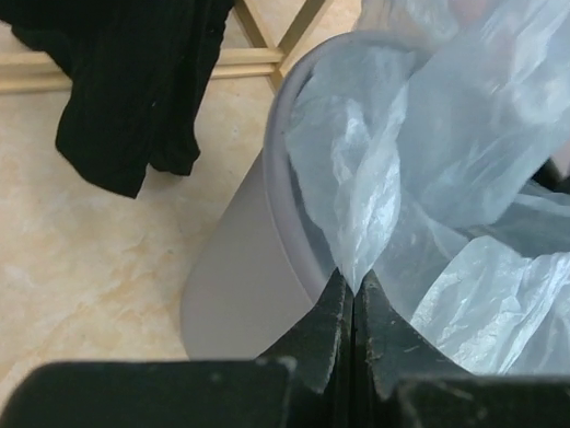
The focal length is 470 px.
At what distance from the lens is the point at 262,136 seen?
57.5 cm

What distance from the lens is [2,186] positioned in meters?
0.431

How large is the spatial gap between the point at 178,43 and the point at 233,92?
0.342 m

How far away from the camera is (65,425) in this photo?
0.110 ft

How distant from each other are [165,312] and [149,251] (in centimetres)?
6.0

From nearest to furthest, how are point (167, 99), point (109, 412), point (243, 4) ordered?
point (109, 412)
point (167, 99)
point (243, 4)

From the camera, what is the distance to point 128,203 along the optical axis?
0.471m

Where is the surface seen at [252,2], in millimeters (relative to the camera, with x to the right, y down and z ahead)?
(-42, -279, 634)

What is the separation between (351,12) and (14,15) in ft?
2.036

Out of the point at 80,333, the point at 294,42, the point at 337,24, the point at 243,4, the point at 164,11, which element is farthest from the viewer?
the point at 337,24

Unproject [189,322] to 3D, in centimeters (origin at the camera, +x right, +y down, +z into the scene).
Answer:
(-7.6, 8.9, 40.5)

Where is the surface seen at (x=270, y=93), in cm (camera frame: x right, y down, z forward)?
(-1.6, -15.3, 61.0)

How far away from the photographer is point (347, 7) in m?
0.767

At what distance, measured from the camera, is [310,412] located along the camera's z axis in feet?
0.147

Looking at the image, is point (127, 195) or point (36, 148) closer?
point (127, 195)

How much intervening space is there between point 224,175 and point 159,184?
0.071 meters

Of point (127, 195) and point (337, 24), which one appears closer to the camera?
point (127, 195)

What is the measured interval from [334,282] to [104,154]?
19.2cm

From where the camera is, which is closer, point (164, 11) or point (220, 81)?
point (164, 11)

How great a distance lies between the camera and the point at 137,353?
0.418 m

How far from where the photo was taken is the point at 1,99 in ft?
1.517

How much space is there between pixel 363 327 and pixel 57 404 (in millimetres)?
66

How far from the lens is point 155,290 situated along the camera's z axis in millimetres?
446
